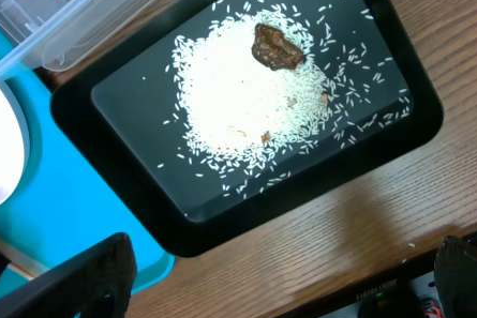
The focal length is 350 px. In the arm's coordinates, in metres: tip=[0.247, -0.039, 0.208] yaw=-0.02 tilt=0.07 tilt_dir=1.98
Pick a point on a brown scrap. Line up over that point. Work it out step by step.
Brown scrap: pixel (276, 51)
Where the gripper would land: (292, 78)
Offset right in the image ≈ -0.014 m
Offset up in the image ≈ 0.026 m
Image right, in the arm's axes = (cos(yaw), sin(yaw)) = (cos(-0.02), sin(-0.02)) = (1.000, -0.020)
Image up, in the arm's axes = (-sin(yaw), cos(yaw)) = (0.020, 1.000)
Move = offset right · image right + offset up · image up = -0.014 · (1.000, -0.020) + 0.026 · (0.020, 1.000) = (-0.013, 0.026) m
Target = tip + move = (0.247, -0.039) + (-0.013, 0.026) = (0.234, -0.013) m
Distance to move = √((-0.013)² + 0.026²) = 0.029 m
Already lined up (within 0.02 m)? 0.029 ≥ 0.02, so no
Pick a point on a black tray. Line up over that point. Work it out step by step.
Black tray: pixel (110, 106)
Where the gripper would land: (292, 78)
Offset right in the image ≈ -0.165 m
Offset up in the image ≈ -0.029 m
Image right, in the arm's axes = (cos(yaw), sin(yaw)) = (cos(-0.02), sin(-0.02)) = (1.000, -0.020)
Image up, in the arm's axes = (-sin(yaw), cos(yaw)) = (0.020, 1.000)
Move = offset right · image right + offset up · image up = -0.165 · (1.000, -0.020) + (-0.029) · (0.020, 1.000) = (-0.166, -0.026) m
Target = tip + move = (0.247, -0.039) + (-0.166, -0.026) = (0.081, -0.065) m
Distance to move = √((-0.166)² + (-0.026)²) = 0.168 m
Already lined up (within 0.02 m)? 0.168 ≥ 0.02, so no
